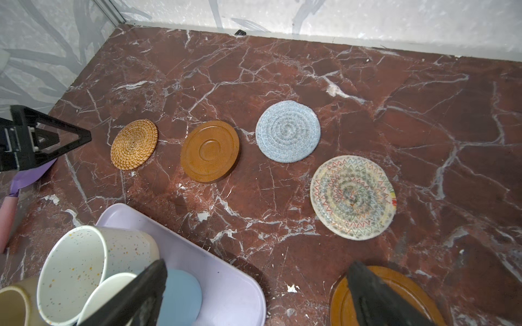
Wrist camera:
Query: is the grey-blue coaster at [287, 128] more right than the gripper fingers
Result: Yes.
Query: In image terms, is the amber coaster at [211, 145] left of the end effector?
Result: Yes.
Query: What is the depth gap between the gripper fingertips and the grey-blue coaster at [287, 128], along the approach direction only (centimeters)? Leave out the unit.
Result: 23.5
Query: How far left or right of the fingertips is the orange-tan coaster at [134, 143] (centimeters)?
Result: 23.6 left
